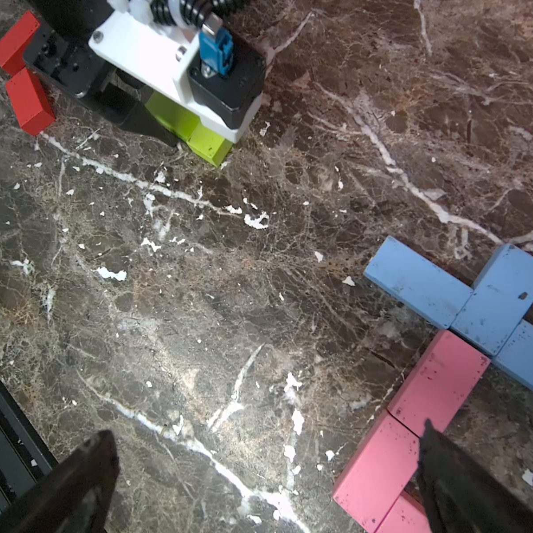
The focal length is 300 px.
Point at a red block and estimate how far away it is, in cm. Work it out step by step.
Pixel: (27, 97)
Edge pixels: (17, 73), (41, 130)
Apparent size = sqrt((41 - 17)^2 + (130 - 73)^2) = 62 px
True size: about 6.3 cm
Distance = focal length * true size / apparent size = 300 * 6.3 / 62 = 30.5 cm
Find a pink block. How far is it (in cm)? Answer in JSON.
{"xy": [377, 474], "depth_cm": 18.2}
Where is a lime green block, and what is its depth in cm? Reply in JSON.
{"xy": [176, 117], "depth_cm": 25.7}
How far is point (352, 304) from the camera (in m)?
0.215
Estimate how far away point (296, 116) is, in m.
0.248
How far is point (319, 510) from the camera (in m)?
0.199
